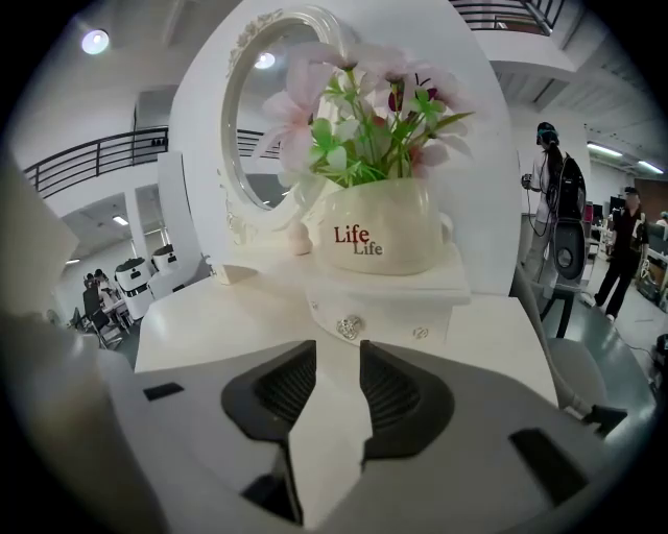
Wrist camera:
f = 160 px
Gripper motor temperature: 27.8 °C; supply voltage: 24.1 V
Question: How far does the spot located at <389, 316> sit from the white ceramic flower pot located at <381, 240>, in mm?
Answer: 65 millimetres.

Question: Not the pixel distance, the real one: how far is the spot at <276, 281> from the spot at <206, 307>, in mm?
Answer: 199 millimetres.

Question: Give the 3D distance separating the spot at <407, 172> and the spot at <374, 180>. Give it in mm.
Answer: 34 millimetres.

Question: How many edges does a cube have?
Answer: A cube has 12 edges.

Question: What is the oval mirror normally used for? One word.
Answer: Grooming

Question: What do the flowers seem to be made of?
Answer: They look like artificial flowers made of fabric and plastic.

Question: How far does the camera sit from the spot located at <389, 316>, in mm?
Answer: 129 millimetres.

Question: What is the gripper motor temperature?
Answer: The gripper motor temperature is 27.8 °C.

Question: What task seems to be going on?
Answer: Gripper approaching a dressing table

